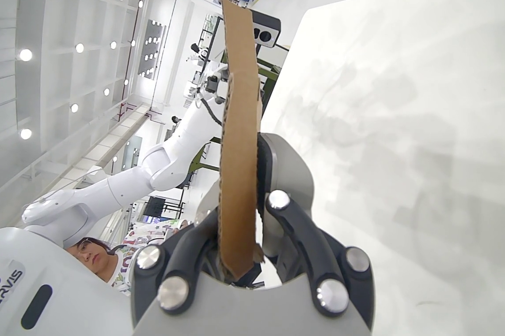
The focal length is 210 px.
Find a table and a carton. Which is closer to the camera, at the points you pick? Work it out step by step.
Table: at (404, 101), depth ≈ 24.7 cm
Carton: at (240, 101), depth ≈ 9.5 cm
Depths: 9.5 < 24.7
Answer: carton
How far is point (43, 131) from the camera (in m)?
3.763
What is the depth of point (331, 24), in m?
0.461
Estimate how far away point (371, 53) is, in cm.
31.9
